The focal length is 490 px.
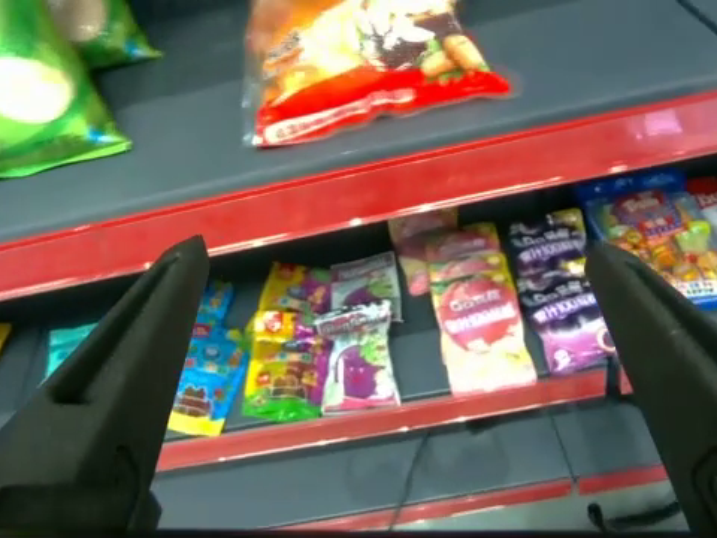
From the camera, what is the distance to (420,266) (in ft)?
2.438

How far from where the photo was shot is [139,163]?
14.63 inches

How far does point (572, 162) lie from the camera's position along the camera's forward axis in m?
0.322

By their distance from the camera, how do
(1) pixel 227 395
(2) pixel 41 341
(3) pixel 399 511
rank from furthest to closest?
(3) pixel 399 511 > (2) pixel 41 341 > (1) pixel 227 395

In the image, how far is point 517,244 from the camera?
28.93 inches

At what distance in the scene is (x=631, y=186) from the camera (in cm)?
73.2

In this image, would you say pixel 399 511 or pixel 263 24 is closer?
pixel 263 24

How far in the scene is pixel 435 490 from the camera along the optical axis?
91.7cm

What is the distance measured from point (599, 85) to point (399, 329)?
441mm

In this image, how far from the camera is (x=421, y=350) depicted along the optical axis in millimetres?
677

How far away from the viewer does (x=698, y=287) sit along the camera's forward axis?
2.069 ft

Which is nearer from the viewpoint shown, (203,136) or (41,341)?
(203,136)

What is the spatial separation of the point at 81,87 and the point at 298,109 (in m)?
0.177

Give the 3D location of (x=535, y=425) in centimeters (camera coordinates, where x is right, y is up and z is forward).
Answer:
(34.5, -30.6, 95.6)

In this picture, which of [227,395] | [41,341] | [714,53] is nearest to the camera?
[714,53]

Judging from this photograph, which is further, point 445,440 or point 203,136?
point 445,440

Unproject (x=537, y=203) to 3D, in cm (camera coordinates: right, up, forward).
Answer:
(27.5, 10.0, 76.0)

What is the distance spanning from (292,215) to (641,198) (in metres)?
0.602

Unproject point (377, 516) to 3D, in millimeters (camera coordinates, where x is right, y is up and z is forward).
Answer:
(35, -462, 914)

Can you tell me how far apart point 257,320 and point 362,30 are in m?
0.476

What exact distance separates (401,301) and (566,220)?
0.909 ft

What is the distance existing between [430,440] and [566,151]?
0.759 meters

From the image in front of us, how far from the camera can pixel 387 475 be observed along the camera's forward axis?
36.85 inches
